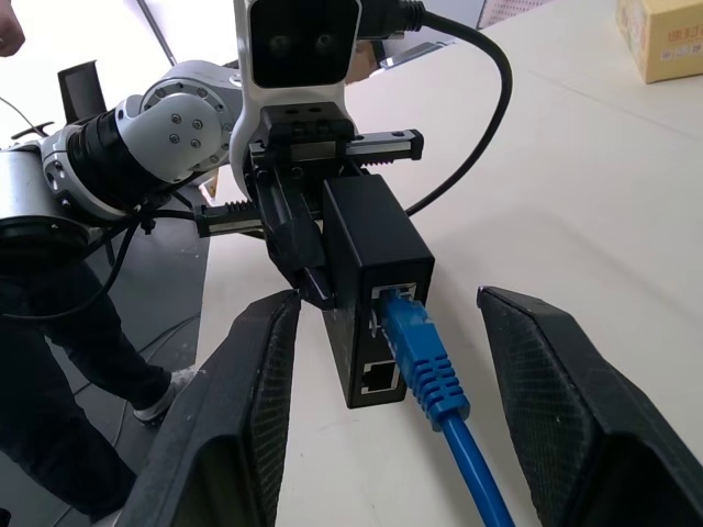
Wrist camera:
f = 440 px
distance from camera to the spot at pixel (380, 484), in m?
Roughly 0.197 metres from the viewpoint.

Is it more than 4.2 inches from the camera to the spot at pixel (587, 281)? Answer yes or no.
Yes

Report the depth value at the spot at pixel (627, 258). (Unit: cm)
Roughly 24.9 centimetres.

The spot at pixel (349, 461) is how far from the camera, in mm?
That's 211 millimetres.

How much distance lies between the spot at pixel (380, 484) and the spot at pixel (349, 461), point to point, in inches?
Looks like 0.8 inches.

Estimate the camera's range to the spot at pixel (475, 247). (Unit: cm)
Looks like 29.2 centimetres.

